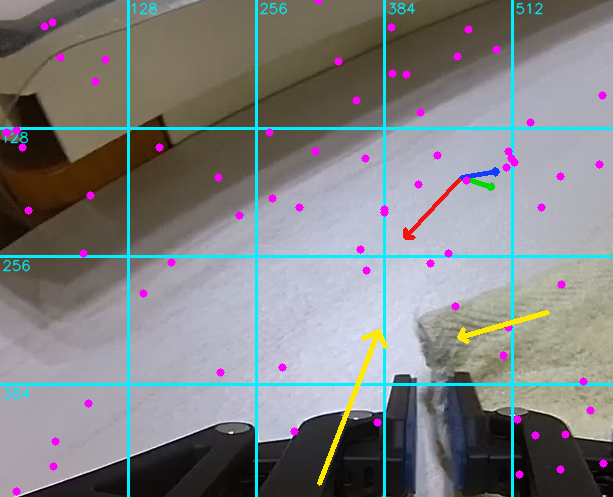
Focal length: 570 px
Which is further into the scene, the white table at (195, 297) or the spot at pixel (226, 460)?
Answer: The white table at (195, 297).
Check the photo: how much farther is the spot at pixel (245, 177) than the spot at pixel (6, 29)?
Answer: About 6.7 cm.
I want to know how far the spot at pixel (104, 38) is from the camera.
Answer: About 19.4 cm.
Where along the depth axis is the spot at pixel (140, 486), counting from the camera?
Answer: About 8.1 cm.
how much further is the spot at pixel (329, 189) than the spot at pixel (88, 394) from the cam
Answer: About 4.6 cm.
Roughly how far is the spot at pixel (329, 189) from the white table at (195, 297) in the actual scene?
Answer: About 7.5 cm.
